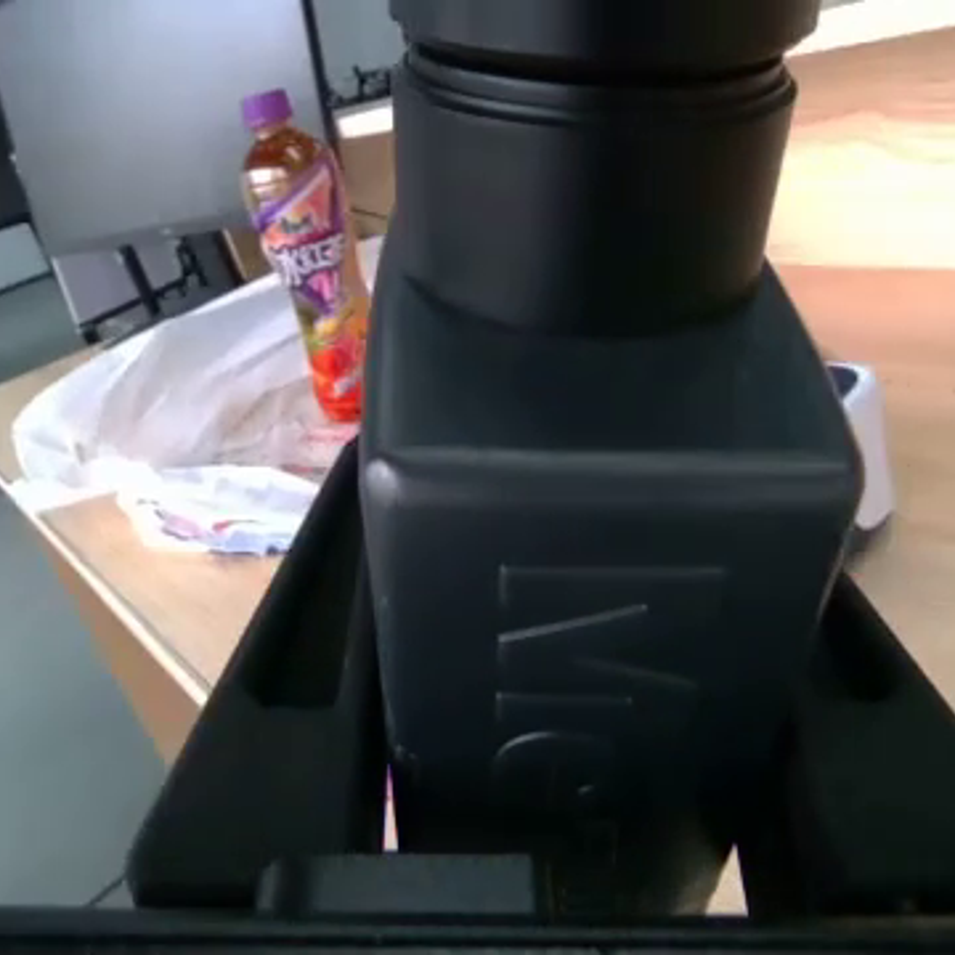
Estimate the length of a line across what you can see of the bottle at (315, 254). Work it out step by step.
Actual size: about 5.7 cm
Opposite edges: (273, 267), (357, 243)
Apparent size = sqrt((357 - 273)^2 + (267 - 243)^2) = 87 px
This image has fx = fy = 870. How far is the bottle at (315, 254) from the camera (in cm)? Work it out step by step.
Depth = focal length * actual size / apparent size = 870 * 5.7 / 87 = 57.0 cm
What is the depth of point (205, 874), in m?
0.06
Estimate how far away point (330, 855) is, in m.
0.07
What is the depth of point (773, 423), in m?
0.06
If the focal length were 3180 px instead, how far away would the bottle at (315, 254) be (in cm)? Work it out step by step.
Depth = focal length * actual size / apparent size = 3180 * 5.7 / 87 = 208.3 cm
